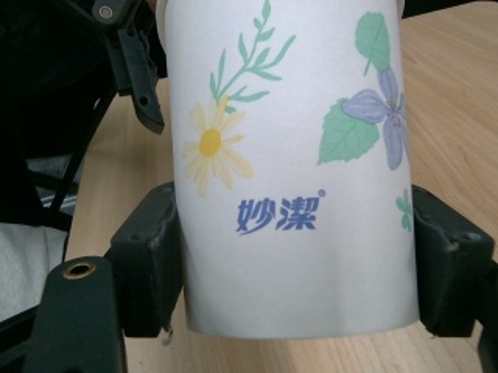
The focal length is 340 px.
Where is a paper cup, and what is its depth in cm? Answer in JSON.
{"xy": [288, 122], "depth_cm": 6.6}
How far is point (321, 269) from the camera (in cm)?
6.5
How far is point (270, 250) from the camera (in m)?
0.066
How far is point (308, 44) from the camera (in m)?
0.066
